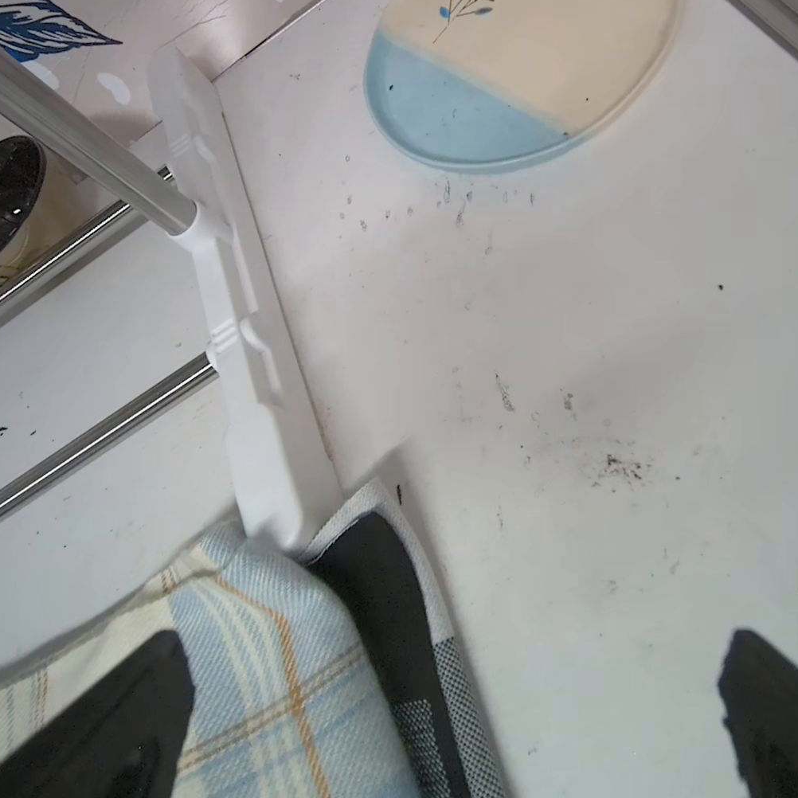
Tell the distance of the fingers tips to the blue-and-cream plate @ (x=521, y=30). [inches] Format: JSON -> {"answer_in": 14.1}
